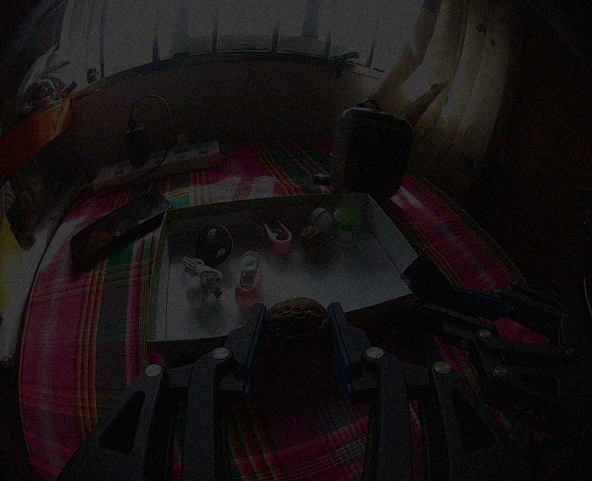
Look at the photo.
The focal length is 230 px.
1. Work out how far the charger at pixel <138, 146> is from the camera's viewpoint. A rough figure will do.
0.29m
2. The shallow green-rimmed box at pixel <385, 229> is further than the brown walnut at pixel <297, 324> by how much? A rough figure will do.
0.15m
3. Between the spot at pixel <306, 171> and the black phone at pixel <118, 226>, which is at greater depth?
The spot at pixel <306, 171>
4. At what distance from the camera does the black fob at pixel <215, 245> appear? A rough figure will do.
0.21m
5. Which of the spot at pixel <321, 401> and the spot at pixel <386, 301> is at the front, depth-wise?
The spot at pixel <321, 401>
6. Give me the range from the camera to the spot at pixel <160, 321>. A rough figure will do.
0.15m
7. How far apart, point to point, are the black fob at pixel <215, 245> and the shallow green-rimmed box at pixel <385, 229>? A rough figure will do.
0.18m
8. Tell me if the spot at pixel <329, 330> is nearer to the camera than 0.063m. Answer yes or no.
No
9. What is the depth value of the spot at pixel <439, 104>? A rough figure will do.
0.45m
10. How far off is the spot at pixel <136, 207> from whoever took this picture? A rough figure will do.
0.25m
